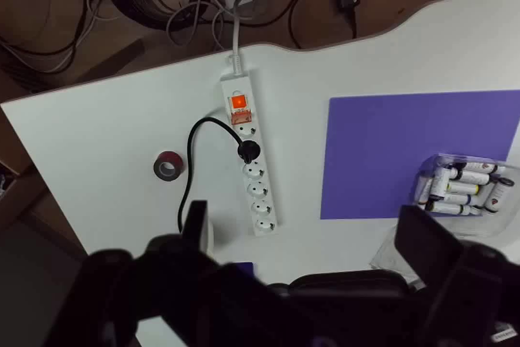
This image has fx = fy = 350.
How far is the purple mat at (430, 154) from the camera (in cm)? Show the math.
Actual span ~ 33.0 cm
Opposite edges: (324, 159), (509, 151)
Span in pixels = sqrt((509 - 324)**2 + (159 - 151)**2) = 185 px
Distance = focal length * actual span / span in pixels = 350 * 33.0 / 185 = 62.4 cm
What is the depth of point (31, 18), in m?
1.268
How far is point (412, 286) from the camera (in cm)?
78.3
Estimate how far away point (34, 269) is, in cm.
148.4
